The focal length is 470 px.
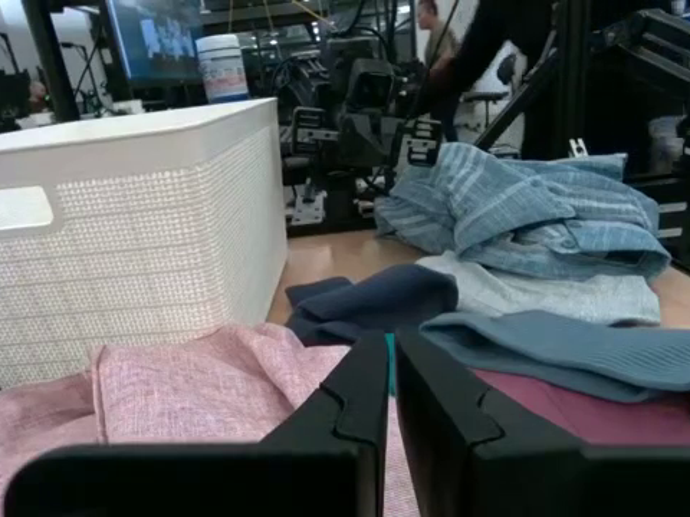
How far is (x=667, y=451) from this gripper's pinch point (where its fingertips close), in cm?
7.6

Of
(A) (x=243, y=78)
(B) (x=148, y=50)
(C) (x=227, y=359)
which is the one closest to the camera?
(C) (x=227, y=359)

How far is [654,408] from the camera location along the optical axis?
297 mm

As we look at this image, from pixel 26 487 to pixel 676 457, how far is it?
0.050 m

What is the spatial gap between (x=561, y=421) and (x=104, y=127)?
0.650m

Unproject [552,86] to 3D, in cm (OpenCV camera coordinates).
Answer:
(32.1, -26.5, 71.9)

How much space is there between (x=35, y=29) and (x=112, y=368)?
3.610 feet

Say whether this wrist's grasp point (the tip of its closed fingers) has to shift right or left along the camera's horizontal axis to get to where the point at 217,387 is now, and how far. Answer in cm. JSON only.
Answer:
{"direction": "left", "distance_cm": 7.7}

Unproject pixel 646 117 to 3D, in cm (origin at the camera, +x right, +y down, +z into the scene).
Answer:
(55.6, -26.1, 85.7)

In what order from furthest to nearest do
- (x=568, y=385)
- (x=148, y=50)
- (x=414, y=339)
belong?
(x=148, y=50), (x=568, y=385), (x=414, y=339)

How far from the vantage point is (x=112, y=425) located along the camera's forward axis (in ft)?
0.668

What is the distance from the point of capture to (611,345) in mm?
325

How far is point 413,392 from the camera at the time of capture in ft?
0.281

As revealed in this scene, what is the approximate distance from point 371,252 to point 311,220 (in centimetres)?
15.5

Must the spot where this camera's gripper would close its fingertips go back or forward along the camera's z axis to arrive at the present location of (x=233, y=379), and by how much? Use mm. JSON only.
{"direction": "forward", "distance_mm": 146}

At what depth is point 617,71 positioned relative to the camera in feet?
2.686

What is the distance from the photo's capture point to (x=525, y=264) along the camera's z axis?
1.685 feet

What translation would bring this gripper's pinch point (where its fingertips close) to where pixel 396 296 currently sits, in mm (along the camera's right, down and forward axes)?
(38, 15, 323)

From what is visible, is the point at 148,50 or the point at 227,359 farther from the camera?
the point at 148,50

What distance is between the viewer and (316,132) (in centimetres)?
55.4

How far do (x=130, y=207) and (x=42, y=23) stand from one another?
0.996 m

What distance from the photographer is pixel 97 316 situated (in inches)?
13.46

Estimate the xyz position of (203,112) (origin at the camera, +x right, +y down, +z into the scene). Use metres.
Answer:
(-0.192, -0.198, 0.630)

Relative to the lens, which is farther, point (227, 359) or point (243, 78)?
point (243, 78)

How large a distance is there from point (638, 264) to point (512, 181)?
16.2 cm

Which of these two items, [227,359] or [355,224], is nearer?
[227,359]

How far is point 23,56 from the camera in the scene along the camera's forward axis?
4.993 m
